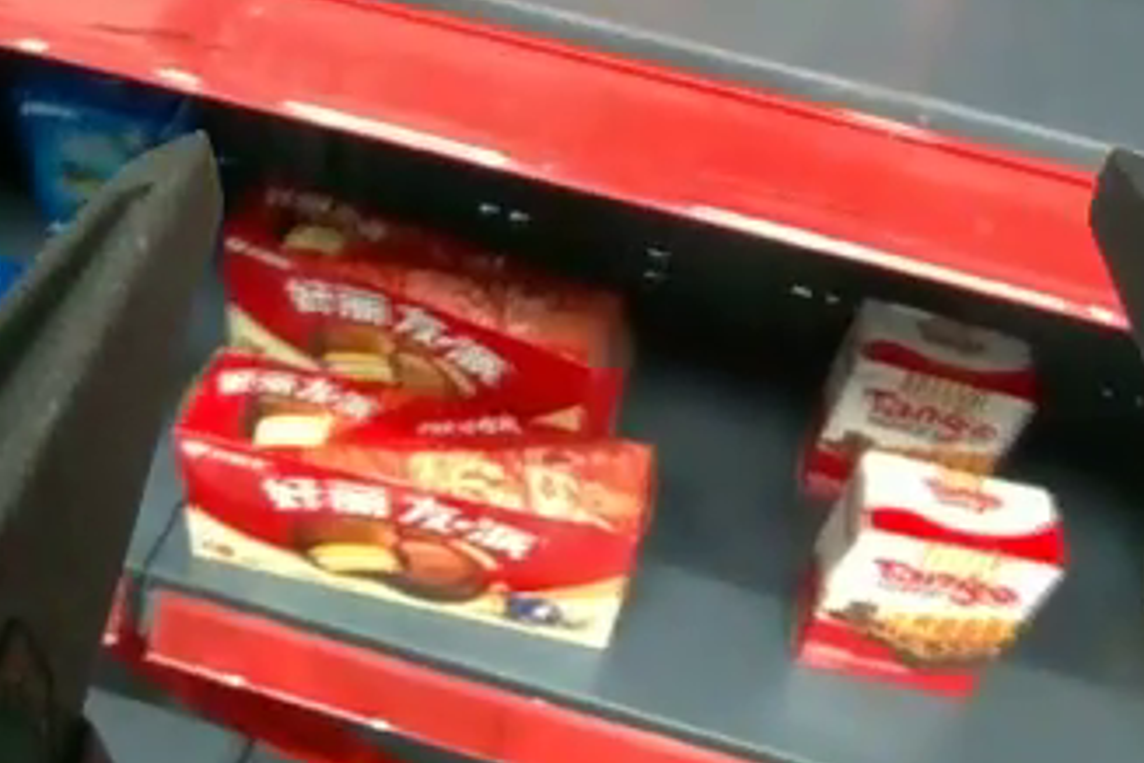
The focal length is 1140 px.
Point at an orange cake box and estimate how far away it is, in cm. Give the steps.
Location: (942, 547)
Opposite edges: (815, 551), (1044, 601)
Size in pixels = sqrt((1044 - 815)^2 + (601 - 551)^2) = 234 px
Actual size: about 11.7 cm
Distance = focal length * actual size / size in pixels = 1140 * 11.7 / 234 = 57.0 cm
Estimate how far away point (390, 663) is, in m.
0.60
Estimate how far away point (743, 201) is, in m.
0.32
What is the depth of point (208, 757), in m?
0.80
